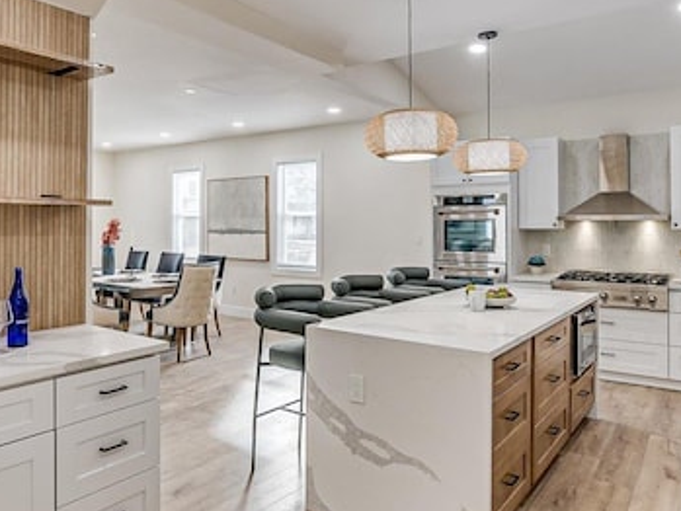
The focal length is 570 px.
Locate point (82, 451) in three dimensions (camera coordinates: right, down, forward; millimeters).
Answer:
(-959, 720, 2100)

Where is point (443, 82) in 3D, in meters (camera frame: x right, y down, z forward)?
(1.07, -1.84, 6.01)

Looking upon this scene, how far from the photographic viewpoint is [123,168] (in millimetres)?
9781

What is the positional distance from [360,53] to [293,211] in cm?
364

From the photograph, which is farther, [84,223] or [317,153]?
[317,153]

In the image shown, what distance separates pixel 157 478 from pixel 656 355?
4.39 meters

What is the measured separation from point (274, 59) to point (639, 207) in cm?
365

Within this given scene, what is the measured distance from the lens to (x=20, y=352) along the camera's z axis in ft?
7.10

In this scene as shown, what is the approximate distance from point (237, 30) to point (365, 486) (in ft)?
8.70

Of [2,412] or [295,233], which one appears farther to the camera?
[295,233]

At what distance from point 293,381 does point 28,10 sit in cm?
345

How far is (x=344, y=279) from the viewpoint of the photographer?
4.44m

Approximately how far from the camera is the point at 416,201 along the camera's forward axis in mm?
6736

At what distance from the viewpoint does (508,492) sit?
2672mm

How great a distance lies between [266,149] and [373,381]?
586 centimetres

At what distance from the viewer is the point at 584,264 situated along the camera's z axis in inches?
235

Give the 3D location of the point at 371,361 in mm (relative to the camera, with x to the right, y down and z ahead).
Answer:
(130, 472, 2632)

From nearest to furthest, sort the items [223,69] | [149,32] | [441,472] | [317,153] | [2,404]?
[2,404] < [441,472] < [149,32] < [223,69] < [317,153]

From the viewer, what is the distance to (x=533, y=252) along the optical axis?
20.4 feet

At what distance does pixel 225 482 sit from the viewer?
3.14 metres

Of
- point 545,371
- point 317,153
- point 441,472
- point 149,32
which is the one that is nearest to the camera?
point 441,472

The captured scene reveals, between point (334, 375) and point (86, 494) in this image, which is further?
point (334, 375)

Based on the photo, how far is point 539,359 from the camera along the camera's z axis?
301cm
